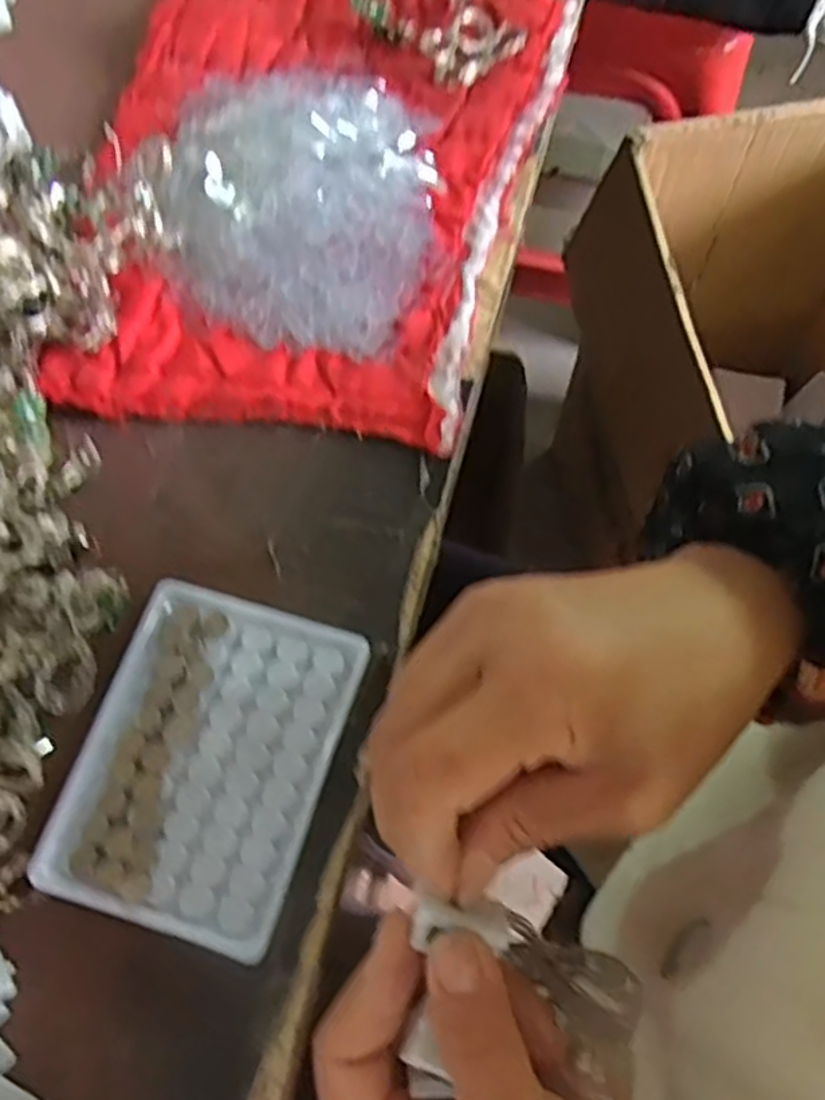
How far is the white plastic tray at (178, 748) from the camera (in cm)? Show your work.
Opposite edges: (255, 603), (141, 927)
Real size ≈ 13.8 cm
Size in the image = √((255 − 141)² + (927 − 603)²) = 343 px
Focal length ≈ 830 px
Depth = focal length × real size / size in the image = 830 × 13.8 / 343 = 33.4 cm
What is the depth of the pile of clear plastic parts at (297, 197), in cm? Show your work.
Opposite edges: (295, 73), (297, 350)
Real size ≈ 13.9 cm
Size in the image = √((297 − 295)² + (350 − 73)²) = 277 px
Depth = focal length × real size / size in the image = 830 × 13.9 / 277 = 41.6 cm
